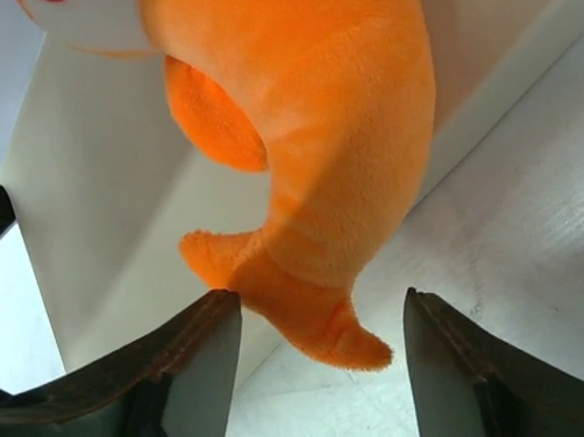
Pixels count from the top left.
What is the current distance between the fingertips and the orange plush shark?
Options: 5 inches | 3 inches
3 inches
